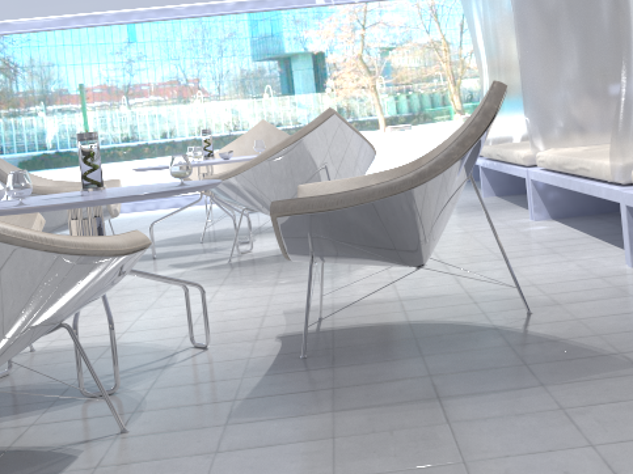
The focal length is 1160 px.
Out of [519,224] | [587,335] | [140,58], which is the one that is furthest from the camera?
[140,58]

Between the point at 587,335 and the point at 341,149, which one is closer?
the point at 587,335

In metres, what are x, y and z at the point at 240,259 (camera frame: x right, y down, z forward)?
(-0.40, 0.12, 6.33)

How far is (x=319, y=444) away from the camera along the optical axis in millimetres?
2503

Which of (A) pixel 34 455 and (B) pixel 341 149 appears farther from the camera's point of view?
(B) pixel 341 149

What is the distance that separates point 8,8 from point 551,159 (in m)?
7.21

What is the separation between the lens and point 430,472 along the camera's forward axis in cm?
221

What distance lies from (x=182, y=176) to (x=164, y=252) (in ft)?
12.6

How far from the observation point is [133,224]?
10116mm

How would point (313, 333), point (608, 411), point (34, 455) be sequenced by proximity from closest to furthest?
1. point (608, 411)
2. point (34, 455)
3. point (313, 333)

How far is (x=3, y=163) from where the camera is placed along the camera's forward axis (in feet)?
23.1

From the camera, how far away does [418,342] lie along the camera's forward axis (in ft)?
11.4

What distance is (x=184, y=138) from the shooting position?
1345 cm

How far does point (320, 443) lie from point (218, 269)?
140 inches

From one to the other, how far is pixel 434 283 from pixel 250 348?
116 cm

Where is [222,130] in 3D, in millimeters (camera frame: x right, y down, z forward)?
(-1071, -1225, 13433)

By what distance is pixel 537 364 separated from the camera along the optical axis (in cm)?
298

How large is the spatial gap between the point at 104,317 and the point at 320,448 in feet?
8.02

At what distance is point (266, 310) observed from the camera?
4.43m

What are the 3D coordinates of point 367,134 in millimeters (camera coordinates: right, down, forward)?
(589, -1188, 13412)

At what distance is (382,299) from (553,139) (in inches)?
103

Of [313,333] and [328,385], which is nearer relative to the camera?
[328,385]

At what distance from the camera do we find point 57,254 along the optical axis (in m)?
2.41
